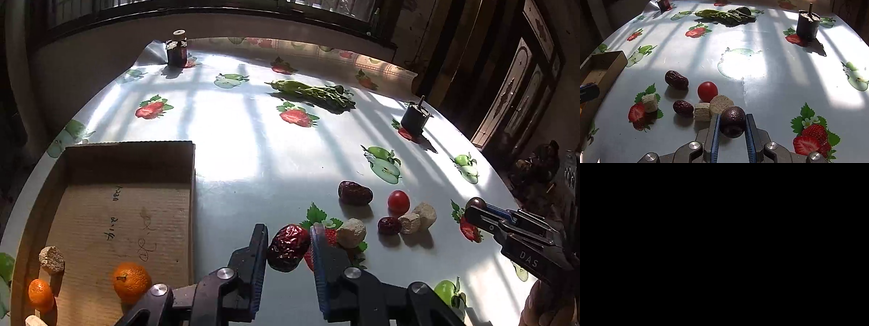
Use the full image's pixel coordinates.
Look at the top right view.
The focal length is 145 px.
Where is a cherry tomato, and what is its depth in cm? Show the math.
Pixel: (707, 91)
Opposite edges: (699, 98), (715, 84)
Size in pixels = sqrt((715 - 699)^2 + (98 - 84)^2) = 21 px
Real size ≈ 3.0 cm
Distance = focal length * real size / size in pixels = 145 * 3.0 / 21 = 20.7 cm
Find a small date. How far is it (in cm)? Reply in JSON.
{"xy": [682, 107], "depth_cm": 18.9}
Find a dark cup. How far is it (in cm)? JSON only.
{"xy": [807, 24], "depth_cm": 29.3}
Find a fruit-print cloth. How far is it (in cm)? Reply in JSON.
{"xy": [780, 68], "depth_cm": 25.3}
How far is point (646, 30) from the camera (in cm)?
43.4
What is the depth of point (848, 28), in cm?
30.7
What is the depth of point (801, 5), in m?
0.478
